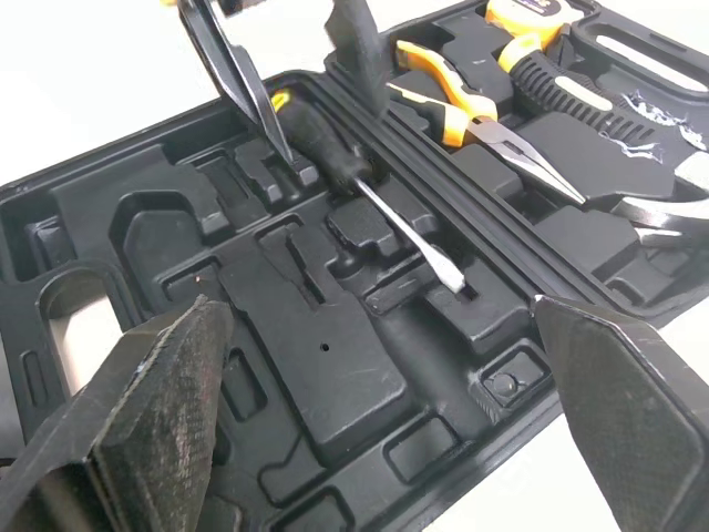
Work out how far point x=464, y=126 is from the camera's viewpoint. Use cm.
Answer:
22.2 cm, roughly.
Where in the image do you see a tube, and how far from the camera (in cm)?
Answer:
I'd need a view that shows the tube, and this one doesn't.
